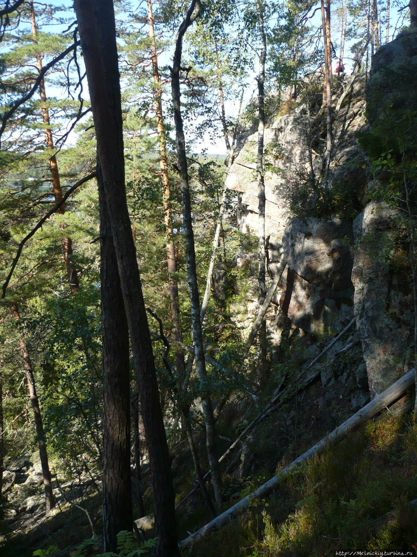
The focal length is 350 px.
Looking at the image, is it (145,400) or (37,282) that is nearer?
(145,400)

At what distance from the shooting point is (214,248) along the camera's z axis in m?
12.3

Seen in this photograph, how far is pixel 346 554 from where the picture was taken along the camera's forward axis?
3.28 meters

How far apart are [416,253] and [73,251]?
1427 cm

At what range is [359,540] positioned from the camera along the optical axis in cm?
330

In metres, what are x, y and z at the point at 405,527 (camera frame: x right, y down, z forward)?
(1.80, 2.26, 3.18)

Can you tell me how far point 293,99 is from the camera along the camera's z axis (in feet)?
59.1

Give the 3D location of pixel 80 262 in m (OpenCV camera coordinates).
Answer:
(-4.80, -0.61, 13.06)

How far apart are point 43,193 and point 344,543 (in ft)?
45.7

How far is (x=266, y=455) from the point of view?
8.84 metres

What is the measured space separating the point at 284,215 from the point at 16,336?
12631 mm

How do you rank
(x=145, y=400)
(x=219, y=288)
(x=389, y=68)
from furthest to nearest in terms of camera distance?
(x=219, y=288), (x=389, y=68), (x=145, y=400)

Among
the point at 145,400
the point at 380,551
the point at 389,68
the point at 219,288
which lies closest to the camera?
the point at 380,551

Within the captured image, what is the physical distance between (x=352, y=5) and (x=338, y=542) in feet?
116

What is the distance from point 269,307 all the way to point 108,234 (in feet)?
32.1

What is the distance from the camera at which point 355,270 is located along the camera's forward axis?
731 centimetres

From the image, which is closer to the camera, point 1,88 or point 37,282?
point 1,88

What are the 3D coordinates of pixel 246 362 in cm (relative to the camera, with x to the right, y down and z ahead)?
(120, 262, 1091)

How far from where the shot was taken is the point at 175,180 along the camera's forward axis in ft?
46.1

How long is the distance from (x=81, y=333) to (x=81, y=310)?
55cm

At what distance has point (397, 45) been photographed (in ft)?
28.0

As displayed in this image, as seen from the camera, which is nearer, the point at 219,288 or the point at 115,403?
the point at 115,403

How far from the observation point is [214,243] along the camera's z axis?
13.7m
